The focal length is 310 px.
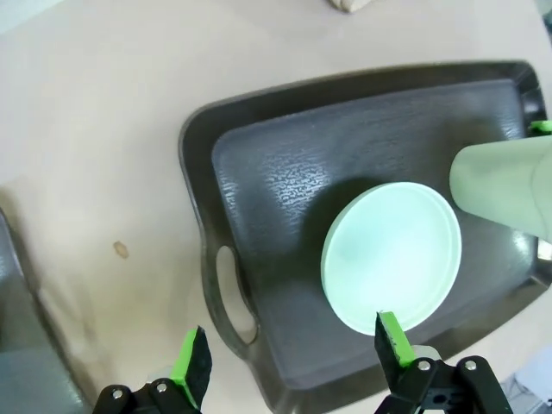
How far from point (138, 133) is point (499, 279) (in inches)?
16.15

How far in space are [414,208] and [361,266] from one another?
0.06 meters

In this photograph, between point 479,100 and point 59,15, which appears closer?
point 59,15

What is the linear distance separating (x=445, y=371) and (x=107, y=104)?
256 mm

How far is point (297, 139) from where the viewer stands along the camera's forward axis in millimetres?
239

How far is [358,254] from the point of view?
0.24 m

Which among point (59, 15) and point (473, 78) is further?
point (473, 78)

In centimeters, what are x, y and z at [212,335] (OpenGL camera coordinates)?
(-5.0, -10.3, -24.8)

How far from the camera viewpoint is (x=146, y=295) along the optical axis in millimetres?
233

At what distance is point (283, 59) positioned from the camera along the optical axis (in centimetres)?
23.0

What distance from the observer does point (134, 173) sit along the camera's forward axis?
8.49 inches

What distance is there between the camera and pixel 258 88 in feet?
0.74

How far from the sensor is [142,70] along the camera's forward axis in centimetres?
20.5

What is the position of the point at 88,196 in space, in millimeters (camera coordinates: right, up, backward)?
(-138, 13, -209)

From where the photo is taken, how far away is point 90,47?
0.19 metres

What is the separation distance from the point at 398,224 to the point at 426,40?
0.20m

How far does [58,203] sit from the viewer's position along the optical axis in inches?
7.99

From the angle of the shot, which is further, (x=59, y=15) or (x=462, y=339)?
(x=462, y=339)

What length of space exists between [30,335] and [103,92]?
22.1cm

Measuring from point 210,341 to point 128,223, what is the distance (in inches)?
4.64

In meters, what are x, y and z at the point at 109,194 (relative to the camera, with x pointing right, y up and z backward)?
(-0.122, 0.014, -0.214)
